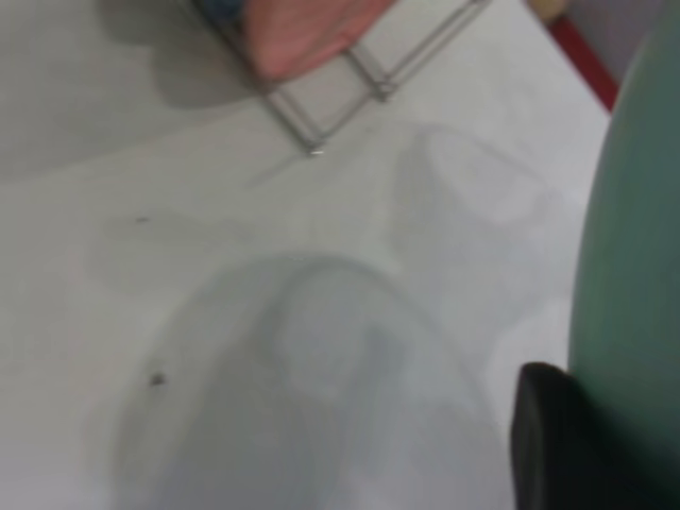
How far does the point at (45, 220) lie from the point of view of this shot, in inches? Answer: around 9.1 inches
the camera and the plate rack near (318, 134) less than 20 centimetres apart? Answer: no
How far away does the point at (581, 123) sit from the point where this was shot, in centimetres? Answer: around 55.3 centimetres
